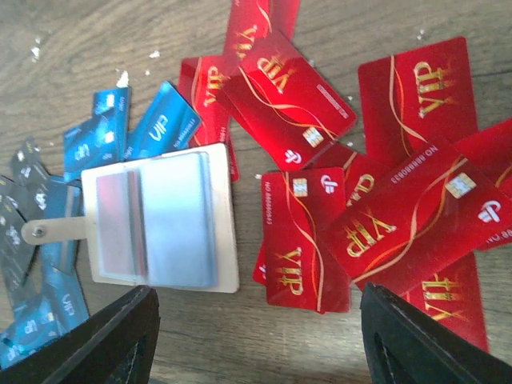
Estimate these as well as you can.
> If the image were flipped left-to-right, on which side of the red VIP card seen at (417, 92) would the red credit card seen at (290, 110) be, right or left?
right
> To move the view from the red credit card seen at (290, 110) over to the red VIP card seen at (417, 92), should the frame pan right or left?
right
